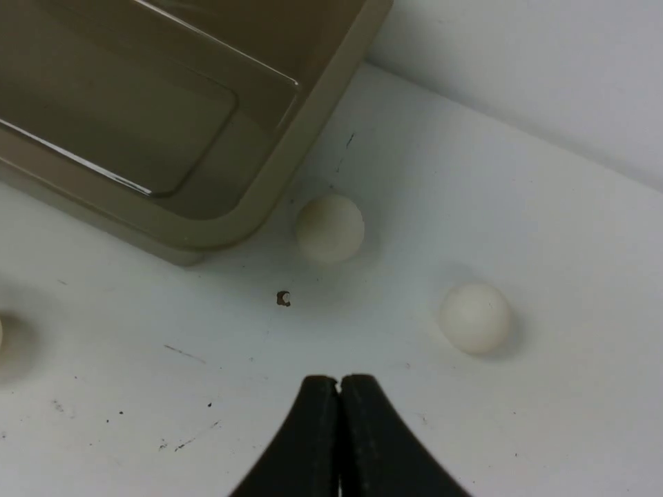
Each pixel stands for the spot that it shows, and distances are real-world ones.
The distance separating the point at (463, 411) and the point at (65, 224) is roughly 24.6 cm.
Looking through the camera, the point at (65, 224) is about 34.8 cm away.
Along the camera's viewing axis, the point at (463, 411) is 35.2 cm out.
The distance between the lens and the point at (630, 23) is 38.6 cm.
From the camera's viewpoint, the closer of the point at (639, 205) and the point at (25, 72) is the point at (25, 72).
